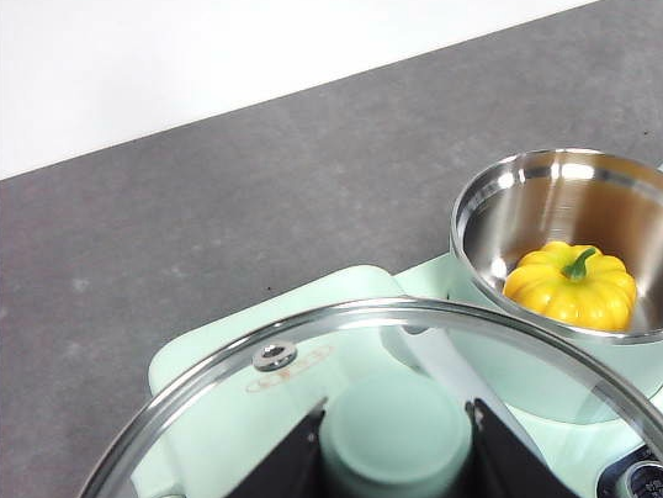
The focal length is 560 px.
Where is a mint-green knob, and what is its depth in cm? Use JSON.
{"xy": [394, 432], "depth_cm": 10.5}
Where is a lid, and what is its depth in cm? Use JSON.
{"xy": [359, 416], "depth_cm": 10.8}
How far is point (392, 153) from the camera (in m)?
0.614
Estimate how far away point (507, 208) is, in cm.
38.2
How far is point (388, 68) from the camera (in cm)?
73.6
